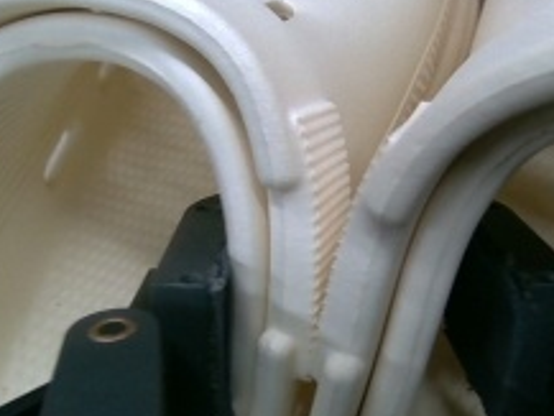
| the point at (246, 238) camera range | 0.072 m. |
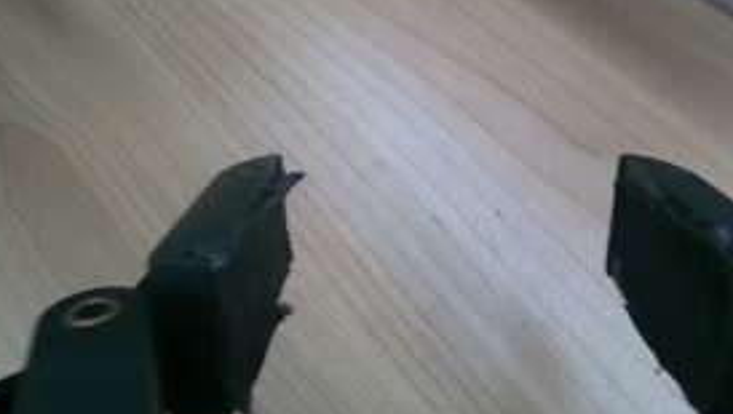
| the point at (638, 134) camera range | 0.166 m. |
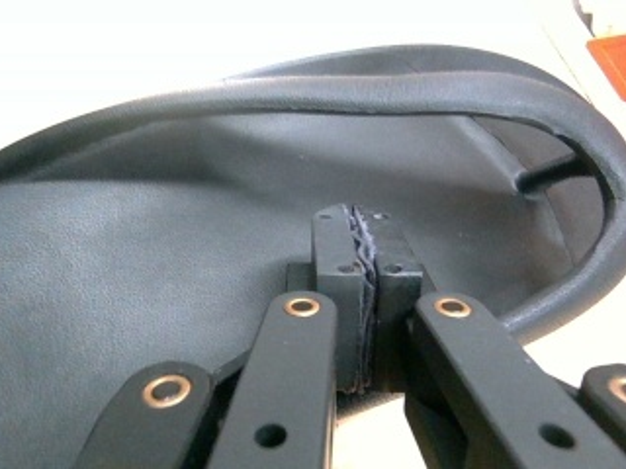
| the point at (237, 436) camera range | 0.049 m. |
